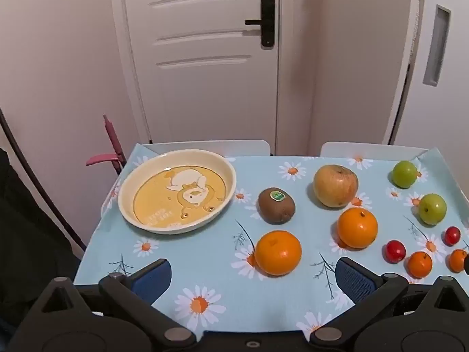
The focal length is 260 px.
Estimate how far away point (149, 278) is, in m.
0.121
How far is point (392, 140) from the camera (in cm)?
57.4
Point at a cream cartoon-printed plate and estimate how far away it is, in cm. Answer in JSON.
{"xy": [177, 190], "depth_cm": 44.2}
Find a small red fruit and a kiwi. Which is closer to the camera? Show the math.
Small red fruit: at (396, 252), depth: about 32.2 cm
Kiwi: at (276, 205), depth: about 37.4 cm
Comparison: 32.2 < 37.4
Answer: small red fruit
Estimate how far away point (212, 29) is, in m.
1.036
